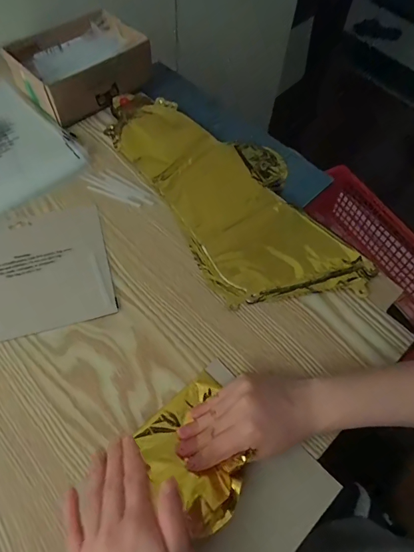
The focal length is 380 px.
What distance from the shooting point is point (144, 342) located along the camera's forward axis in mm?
407

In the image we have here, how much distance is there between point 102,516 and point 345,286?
0.338m

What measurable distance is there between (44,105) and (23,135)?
56mm

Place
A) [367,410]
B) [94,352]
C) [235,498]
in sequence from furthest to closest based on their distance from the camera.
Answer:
[94,352]
[367,410]
[235,498]

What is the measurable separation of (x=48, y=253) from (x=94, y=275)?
0.218ft

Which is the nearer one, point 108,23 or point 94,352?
point 94,352

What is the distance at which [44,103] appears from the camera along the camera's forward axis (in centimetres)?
55.5

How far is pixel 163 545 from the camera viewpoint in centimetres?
25.8

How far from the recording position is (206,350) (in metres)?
0.407

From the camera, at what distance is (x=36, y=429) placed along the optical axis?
14.27 inches

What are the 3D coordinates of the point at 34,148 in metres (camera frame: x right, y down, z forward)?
(-0.246, -0.183, 0.540)

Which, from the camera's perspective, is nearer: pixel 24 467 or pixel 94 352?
pixel 24 467

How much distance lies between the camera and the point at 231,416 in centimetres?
33.6

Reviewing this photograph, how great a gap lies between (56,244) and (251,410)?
12.08 inches

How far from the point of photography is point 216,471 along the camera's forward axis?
0.334 meters

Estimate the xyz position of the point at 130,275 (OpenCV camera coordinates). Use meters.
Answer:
(-0.092, -0.001, 0.452)

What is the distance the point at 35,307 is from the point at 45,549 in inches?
9.00

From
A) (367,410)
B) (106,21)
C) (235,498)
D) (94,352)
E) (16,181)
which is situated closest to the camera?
(235,498)

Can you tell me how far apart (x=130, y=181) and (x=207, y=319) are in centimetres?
23.1

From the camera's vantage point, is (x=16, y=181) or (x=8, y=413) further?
(x=16, y=181)

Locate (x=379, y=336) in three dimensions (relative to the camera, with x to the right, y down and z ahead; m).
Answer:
(0.195, 0.068, 0.425)

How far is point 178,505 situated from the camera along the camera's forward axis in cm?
27.2

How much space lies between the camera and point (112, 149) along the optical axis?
1.823 ft
